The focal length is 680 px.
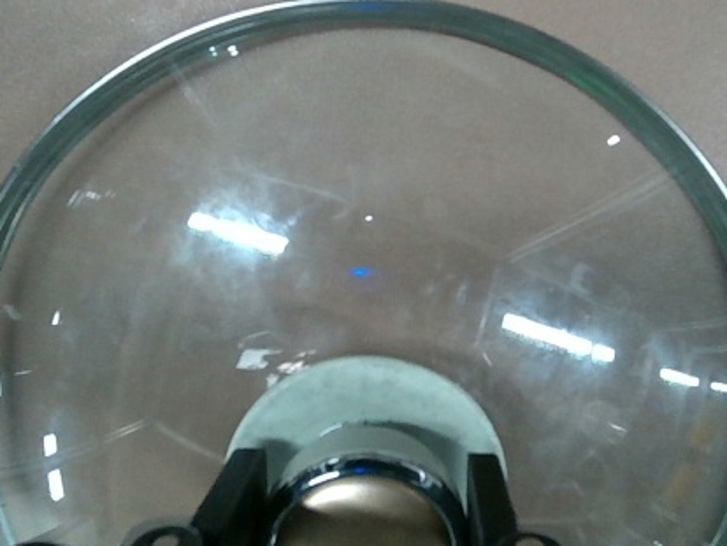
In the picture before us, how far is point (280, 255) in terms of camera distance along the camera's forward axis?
0.197 meters

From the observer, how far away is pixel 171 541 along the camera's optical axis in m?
0.119

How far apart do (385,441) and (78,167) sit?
0.386ft

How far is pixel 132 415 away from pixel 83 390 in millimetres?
16

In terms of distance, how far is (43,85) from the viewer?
7.77 inches

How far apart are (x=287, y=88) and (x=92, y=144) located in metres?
0.057

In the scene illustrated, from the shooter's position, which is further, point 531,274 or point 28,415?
point 28,415

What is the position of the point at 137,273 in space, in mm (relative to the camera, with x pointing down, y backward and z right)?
(0, -203, -66)

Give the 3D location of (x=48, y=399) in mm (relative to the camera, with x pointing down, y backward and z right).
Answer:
(39, -214, -96)

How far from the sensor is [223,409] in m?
0.210

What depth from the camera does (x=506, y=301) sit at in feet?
0.645

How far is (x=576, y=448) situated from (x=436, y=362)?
0.167 feet

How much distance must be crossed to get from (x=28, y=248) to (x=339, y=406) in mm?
106

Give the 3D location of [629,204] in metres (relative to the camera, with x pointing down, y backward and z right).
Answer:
(-0.020, -0.190, 0.076)

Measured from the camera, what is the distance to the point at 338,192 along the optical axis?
0.194 metres

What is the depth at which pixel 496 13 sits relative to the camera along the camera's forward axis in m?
0.183

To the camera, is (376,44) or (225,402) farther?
(225,402)

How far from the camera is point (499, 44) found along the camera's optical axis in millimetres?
184

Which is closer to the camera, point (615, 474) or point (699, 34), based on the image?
point (699, 34)

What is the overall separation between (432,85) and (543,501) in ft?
0.423

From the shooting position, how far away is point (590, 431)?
20.2cm
